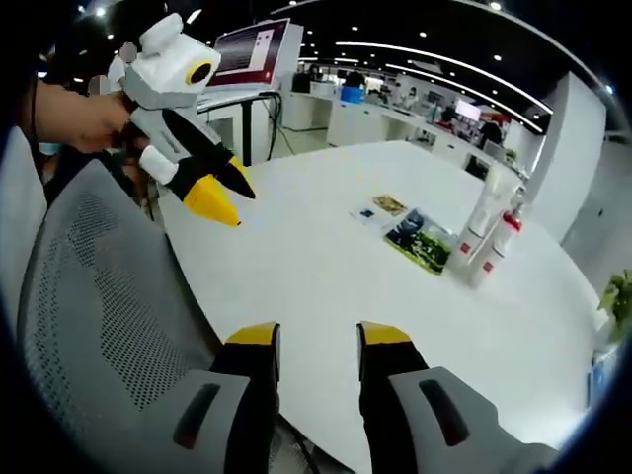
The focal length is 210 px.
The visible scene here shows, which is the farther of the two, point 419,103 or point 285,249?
point 419,103

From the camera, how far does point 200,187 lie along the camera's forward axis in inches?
5.25

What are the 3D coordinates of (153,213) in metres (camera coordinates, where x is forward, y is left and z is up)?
(1.408, 1.437, 0.171)

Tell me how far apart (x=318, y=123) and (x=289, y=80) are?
1049mm

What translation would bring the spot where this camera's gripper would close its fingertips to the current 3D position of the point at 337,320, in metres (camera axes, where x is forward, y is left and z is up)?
(0.095, -0.011, -0.044)

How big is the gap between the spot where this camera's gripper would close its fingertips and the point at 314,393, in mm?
102

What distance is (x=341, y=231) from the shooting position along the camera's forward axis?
0.344 m

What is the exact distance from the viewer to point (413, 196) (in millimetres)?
490

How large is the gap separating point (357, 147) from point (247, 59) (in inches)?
20.00

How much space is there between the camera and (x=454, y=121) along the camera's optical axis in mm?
3358

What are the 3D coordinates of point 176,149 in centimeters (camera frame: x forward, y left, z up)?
(11.9, 10.4, 6.2)

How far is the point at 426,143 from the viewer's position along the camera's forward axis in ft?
13.447

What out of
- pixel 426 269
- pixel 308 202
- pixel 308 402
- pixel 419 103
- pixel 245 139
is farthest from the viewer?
pixel 419 103

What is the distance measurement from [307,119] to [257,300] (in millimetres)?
3799

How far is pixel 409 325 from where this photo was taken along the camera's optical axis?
0.735 feet

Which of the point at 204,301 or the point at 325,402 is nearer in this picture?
the point at 325,402

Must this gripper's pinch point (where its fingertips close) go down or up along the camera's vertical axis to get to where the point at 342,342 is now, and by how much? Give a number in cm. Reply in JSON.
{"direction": "down", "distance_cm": 6.2}

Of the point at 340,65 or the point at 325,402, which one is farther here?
the point at 340,65

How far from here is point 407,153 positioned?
2.685ft

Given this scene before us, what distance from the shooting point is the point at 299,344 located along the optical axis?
0.196 meters

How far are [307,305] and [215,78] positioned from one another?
76.8 centimetres

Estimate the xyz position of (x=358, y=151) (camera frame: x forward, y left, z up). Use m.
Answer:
(0.696, -0.146, 0.292)

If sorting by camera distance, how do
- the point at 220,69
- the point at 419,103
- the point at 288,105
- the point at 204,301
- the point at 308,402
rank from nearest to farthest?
the point at 308,402 → the point at 204,301 → the point at 220,69 → the point at 288,105 → the point at 419,103

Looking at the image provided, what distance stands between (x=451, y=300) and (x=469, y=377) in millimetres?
125

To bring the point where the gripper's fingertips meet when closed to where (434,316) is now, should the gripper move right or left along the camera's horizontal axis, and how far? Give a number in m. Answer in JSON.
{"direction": "right", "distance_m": 0.147}

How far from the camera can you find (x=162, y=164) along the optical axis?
11.0cm

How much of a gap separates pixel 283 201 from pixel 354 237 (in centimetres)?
14.7
